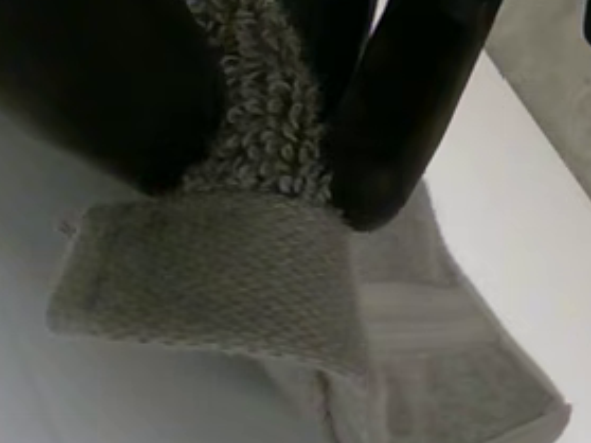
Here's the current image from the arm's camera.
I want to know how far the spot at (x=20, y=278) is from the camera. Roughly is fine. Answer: Approximately 11 in
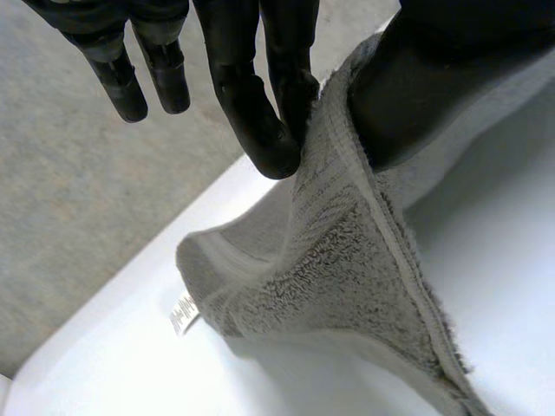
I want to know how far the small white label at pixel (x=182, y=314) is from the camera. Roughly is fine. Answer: Approximately 15 in
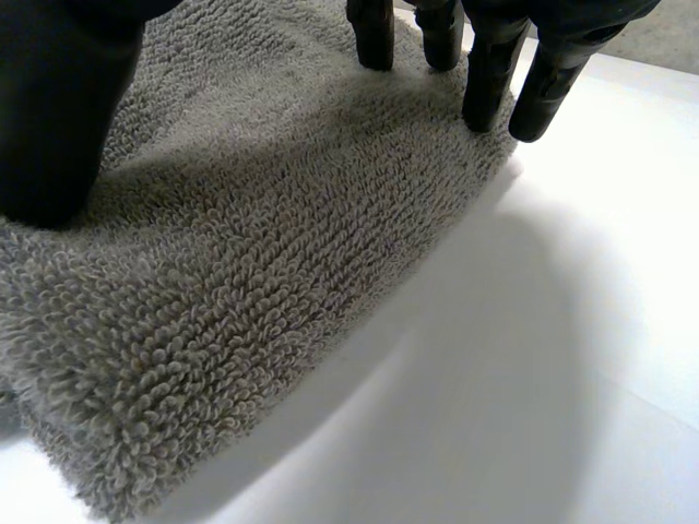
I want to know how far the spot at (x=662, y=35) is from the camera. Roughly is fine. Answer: Approximately 20 in
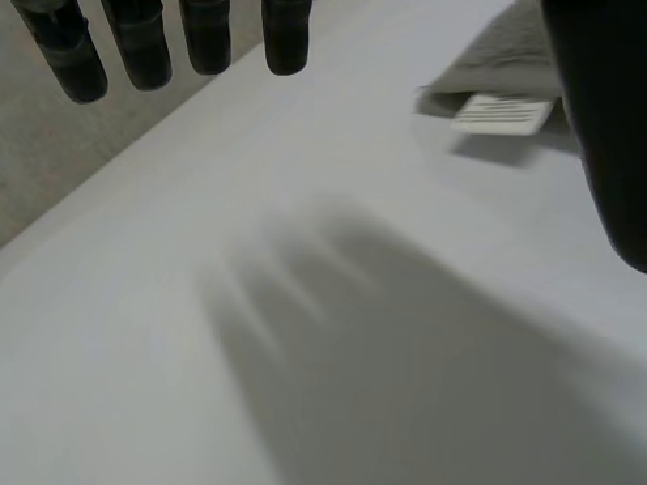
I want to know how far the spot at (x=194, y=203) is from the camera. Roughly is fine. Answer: Approximately 15 in
